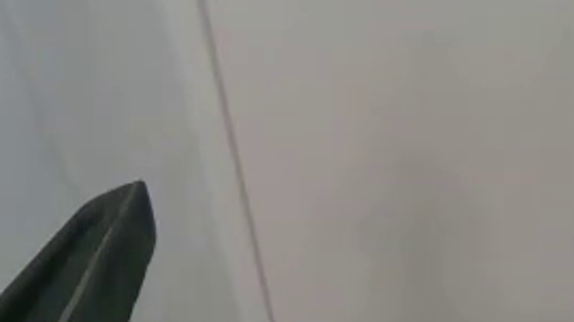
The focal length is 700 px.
Could you estimate how much farther point <316, 158> is from the camera than point <491, 37>?
A. 4.8 cm
B. 8.9 cm
C. 16.3 cm
D. 29.9 cm
-> B
How far are point <359, 101> and the double cabinet doors at pixel <538, 120> from each other?
A. 26.1 cm
B. 9.7 cm
C. 42.8 cm
D. 15.9 cm
-> D
What's the camera's distance to the double cabinet doors at pixel <538, 120>?
A. 60.0 cm
B. 172.0 cm
C. 101.6 cm
-> A
Tell me the distance from the camera to point <176, 201>.
A. 22.8 cm
B. 37.9 cm
C. 63.1 cm
-> C
I'm wondering how far point <208, 67> is from point <540, 175>.
A. 53.4 cm
B. 31.7 cm
C. 89.8 cm
D. 151.2 cm
-> B
